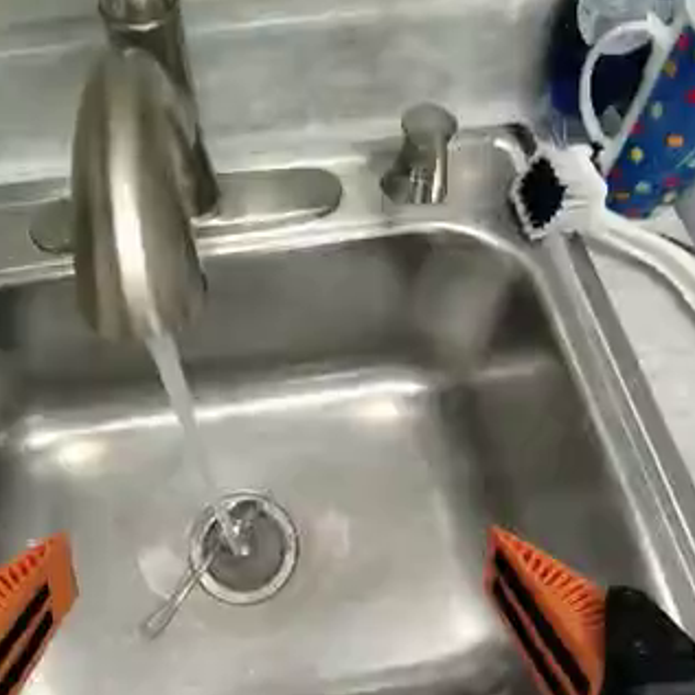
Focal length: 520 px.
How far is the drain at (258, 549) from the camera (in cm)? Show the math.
Real size ~ 11.0 cm
Edge pixels: (191, 549), (297, 549)
Size in pixels = 297 - 191 = 106 px
Depth = focal length * real size / size in pixels = 520 * 11.0 / 106 = 54.0 cm
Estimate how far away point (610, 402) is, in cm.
37.3
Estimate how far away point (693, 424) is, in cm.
36.3
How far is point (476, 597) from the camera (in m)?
0.512
